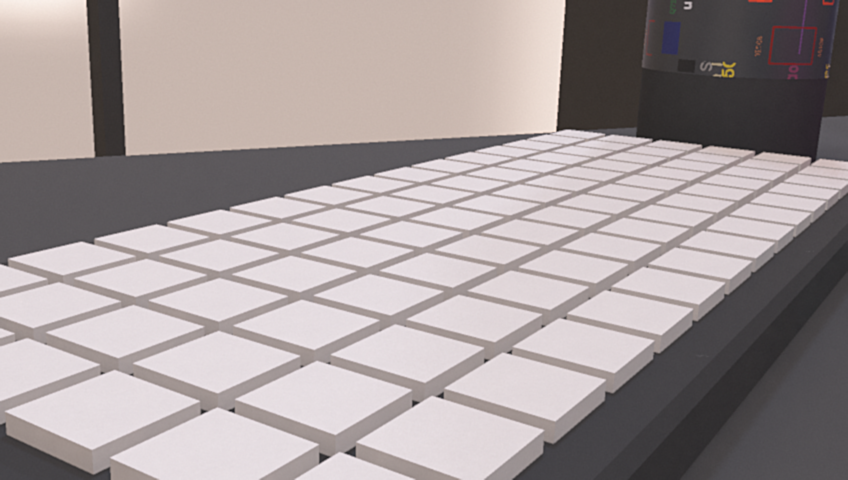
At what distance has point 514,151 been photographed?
1.026 ft

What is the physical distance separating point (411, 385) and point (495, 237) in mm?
81

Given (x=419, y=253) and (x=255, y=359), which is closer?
(x=255, y=359)

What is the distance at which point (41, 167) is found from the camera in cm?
34.5

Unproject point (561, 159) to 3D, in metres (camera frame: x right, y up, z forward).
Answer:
(0.044, 0.026, 0.300)

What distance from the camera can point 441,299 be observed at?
0.162 meters

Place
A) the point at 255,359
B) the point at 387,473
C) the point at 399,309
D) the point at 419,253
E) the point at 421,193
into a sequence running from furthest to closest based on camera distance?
the point at 421,193 > the point at 419,253 > the point at 399,309 > the point at 255,359 > the point at 387,473

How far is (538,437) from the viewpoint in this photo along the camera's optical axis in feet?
0.361

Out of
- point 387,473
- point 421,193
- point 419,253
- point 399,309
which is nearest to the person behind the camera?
point 387,473

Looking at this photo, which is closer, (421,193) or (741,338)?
(741,338)

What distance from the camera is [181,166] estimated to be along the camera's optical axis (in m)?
0.357

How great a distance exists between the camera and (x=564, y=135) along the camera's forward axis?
35.4 cm

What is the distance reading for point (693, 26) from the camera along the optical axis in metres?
0.368

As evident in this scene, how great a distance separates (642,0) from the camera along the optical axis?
1324 millimetres

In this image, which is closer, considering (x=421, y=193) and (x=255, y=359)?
(x=255, y=359)

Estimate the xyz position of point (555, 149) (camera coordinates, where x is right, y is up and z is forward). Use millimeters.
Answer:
(46, 32, 326)

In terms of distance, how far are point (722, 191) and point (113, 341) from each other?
180 mm

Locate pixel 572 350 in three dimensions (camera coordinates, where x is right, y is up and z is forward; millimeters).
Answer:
(22, -16, 137)

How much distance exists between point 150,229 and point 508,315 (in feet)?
0.281

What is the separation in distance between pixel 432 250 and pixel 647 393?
0.072m

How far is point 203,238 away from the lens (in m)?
0.190

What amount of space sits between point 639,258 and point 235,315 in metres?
0.084

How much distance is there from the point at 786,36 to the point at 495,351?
0.272 m
